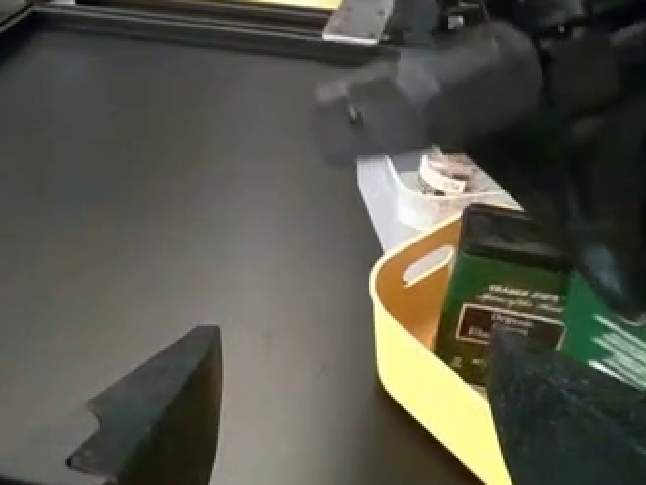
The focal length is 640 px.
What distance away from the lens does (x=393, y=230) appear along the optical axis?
34.3 cm

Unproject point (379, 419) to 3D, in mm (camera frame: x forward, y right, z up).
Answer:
(289, 25, -80)

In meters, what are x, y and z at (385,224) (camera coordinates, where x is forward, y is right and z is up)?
(0.354, 0.034, 0.010)

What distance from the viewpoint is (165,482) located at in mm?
72

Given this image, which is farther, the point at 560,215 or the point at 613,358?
the point at 613,358

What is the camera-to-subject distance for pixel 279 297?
0.342 m

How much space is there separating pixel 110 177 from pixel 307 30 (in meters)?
0.261

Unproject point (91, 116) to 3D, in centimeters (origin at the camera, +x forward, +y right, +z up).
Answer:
(47.3, -17.7, 9.6)

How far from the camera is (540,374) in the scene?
0.286ft

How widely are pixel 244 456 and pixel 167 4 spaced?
1.638 feet

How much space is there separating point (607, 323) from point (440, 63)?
0.389 ft

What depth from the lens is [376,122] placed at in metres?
0.138

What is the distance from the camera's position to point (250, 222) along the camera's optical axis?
0.389 meters

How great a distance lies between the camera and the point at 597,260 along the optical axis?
0.184 meters

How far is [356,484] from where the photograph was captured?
263 millimetres

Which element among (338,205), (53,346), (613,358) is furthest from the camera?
(338,205)

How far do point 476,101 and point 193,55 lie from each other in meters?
0.475

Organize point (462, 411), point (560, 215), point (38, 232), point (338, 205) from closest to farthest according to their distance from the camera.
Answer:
point (560, 215) → point (462, 411) → point (38, 232) → point (338, 205)

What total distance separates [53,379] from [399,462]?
0.536 ft

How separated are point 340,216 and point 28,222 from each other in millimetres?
192

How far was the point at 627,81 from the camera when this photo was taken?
158 mm

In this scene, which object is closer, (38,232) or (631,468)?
(631,468)

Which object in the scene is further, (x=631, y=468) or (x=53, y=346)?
(x=53, y=346)
